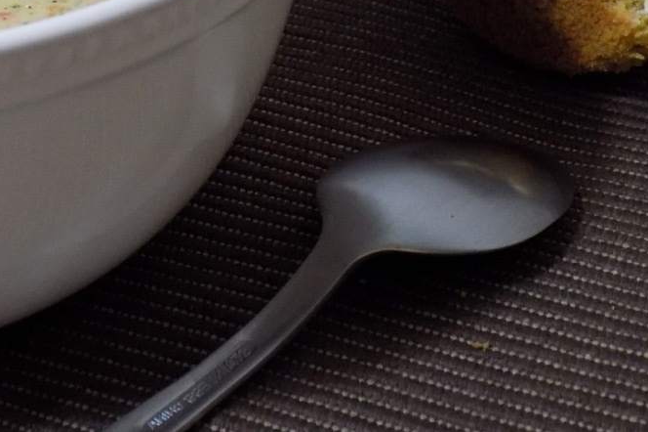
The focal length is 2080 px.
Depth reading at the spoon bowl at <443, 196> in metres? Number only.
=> 0.412
